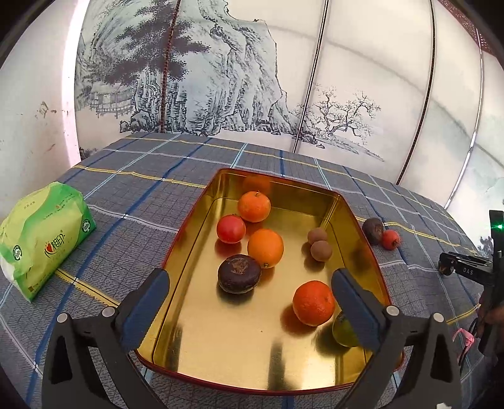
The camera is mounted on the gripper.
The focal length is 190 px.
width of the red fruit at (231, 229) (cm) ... 3.0
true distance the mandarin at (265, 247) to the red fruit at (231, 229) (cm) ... 4.1
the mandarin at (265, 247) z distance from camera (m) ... 0.174
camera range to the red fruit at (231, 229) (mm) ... 195
